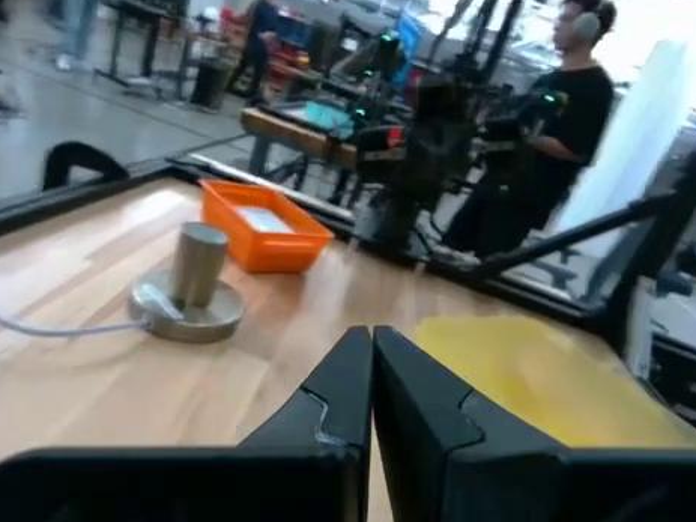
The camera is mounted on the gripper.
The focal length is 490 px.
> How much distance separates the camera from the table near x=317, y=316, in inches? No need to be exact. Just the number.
20
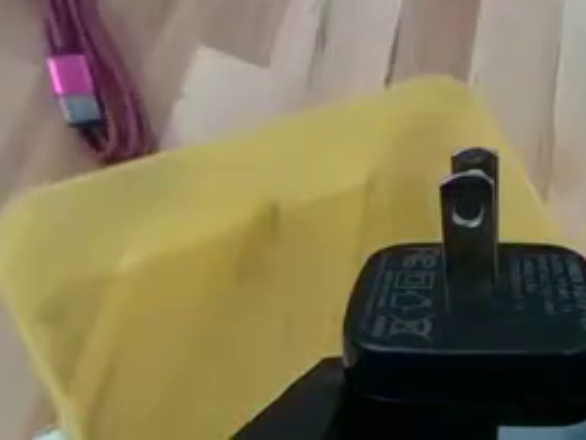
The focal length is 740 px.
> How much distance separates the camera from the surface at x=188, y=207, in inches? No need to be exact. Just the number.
11
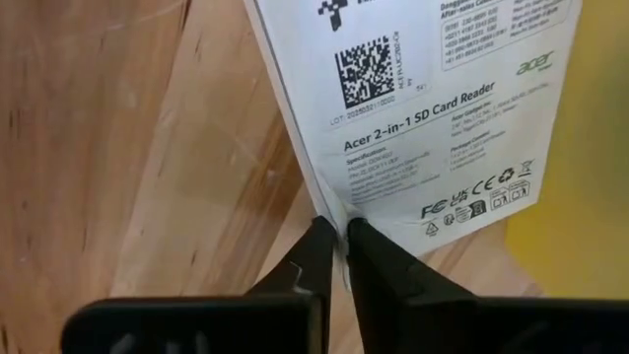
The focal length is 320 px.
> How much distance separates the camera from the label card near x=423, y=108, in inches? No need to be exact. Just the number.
4
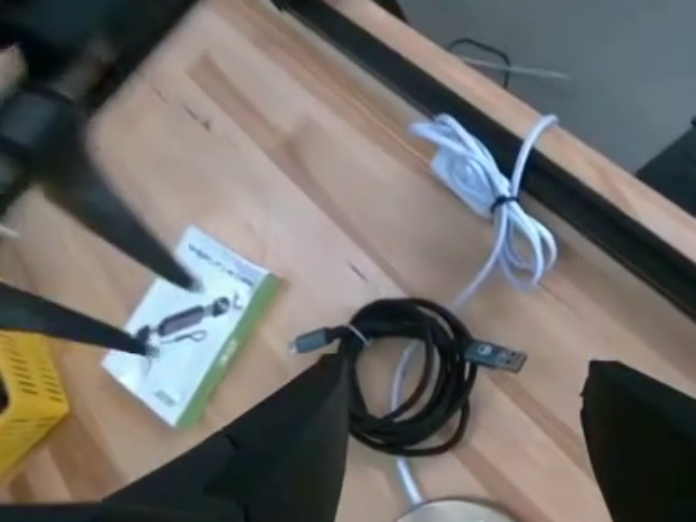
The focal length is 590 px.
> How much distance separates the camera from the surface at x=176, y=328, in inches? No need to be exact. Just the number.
16
